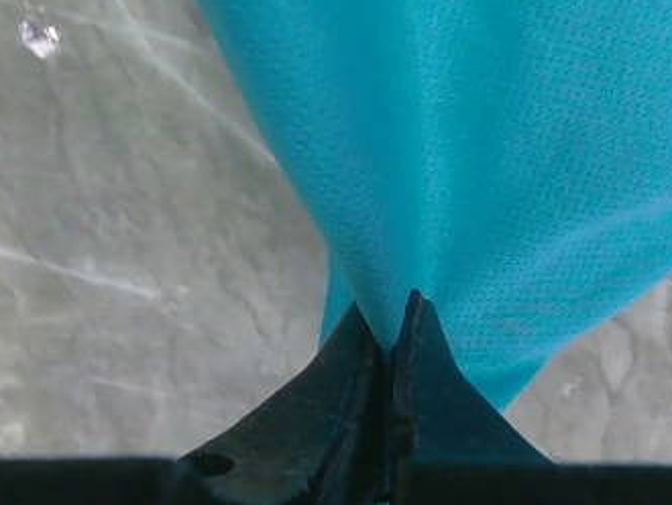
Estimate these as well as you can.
* **pixel x=222, y=396 z-depth:** 188 mm
* **pixel x=634, y=117 z distance from camera:** 153 mm
* **camera depth of pixel x=1, y=125:** 162 mm
* **camera-to-pixel x=45, y=170 distance:** 166 mm
* **pixel x=19, y=39 z distance from camera:** 156 mm
